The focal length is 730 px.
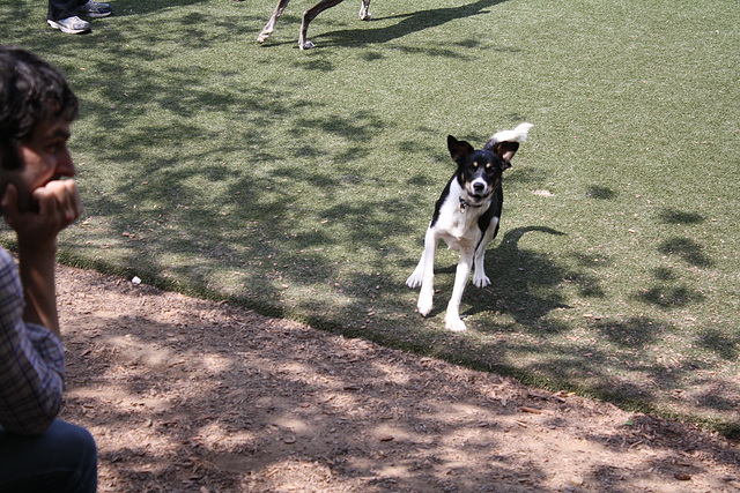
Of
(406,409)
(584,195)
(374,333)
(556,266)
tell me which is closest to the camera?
(406,409)

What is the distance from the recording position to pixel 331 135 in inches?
299

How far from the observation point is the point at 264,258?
216 inches

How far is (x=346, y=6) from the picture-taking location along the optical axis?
453 inches

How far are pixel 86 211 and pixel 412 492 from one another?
4084mm

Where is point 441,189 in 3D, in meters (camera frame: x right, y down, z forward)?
(0.65, -0.51, 6.59)

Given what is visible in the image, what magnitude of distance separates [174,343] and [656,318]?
3200 millimetres

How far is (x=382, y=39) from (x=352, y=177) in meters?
4.00

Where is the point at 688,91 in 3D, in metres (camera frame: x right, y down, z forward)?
(3.80, -1.85, 8.66)

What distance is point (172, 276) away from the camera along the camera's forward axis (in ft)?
16.9

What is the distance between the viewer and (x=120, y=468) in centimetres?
327

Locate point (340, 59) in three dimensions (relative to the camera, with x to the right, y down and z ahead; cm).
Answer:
(-38, -244, 943)

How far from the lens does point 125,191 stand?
6410mm

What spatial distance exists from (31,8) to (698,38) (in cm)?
963

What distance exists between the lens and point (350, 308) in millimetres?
4910

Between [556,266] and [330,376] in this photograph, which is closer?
[330,376]

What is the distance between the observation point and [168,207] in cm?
617

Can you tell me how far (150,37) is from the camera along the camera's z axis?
32.8 ft

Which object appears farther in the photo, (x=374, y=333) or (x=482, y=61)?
(x=482, y=61)

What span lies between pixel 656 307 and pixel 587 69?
4.98 metres

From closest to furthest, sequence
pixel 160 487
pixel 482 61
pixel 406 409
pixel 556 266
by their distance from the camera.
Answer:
pixel 160 487
pixel 406 409
pixel 556 266
pixel 482 61

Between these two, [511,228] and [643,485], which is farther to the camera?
[511,228]

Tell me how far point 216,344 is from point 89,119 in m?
4.35
